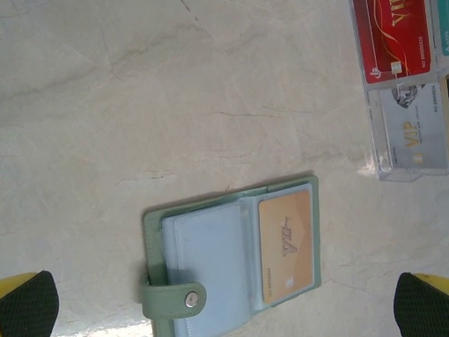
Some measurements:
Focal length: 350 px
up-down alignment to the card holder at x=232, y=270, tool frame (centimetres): down: 11
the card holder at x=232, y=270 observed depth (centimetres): 25
